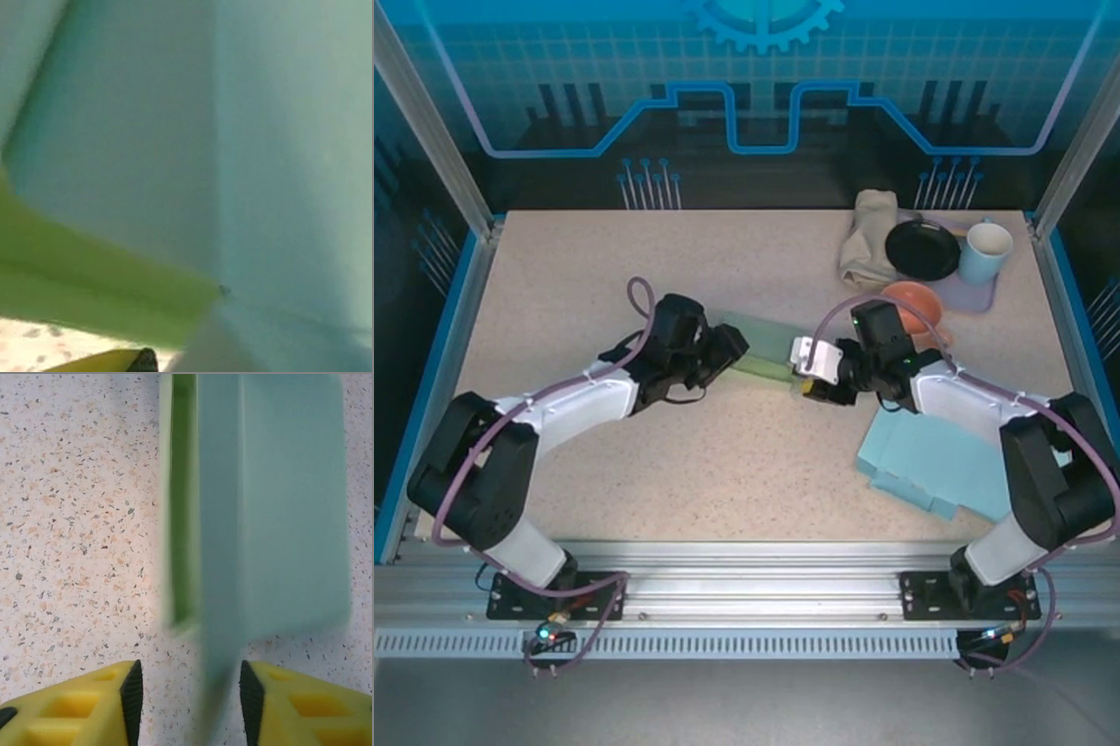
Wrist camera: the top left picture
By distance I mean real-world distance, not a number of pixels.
- point (x=21, y=338) to point (x=2, y=360) straight line: 0.7 cm.
- point (x=111, y=343) to point (x=14, y=359) dist: 2.6 cm.
- point (x=2, y=360) distance from viewpoint: 18.1 cm.
